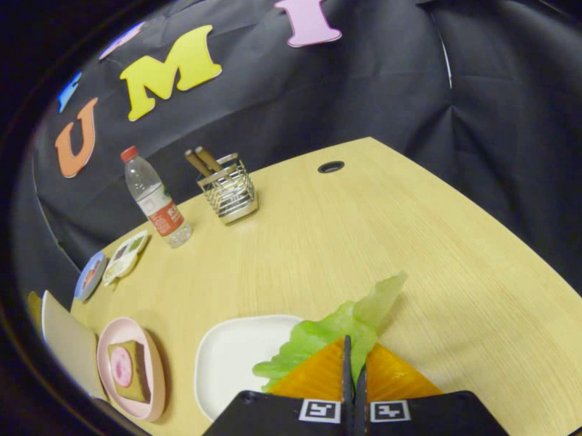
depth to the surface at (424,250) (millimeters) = 213
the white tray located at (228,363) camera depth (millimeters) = 180
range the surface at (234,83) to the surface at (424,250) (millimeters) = 745
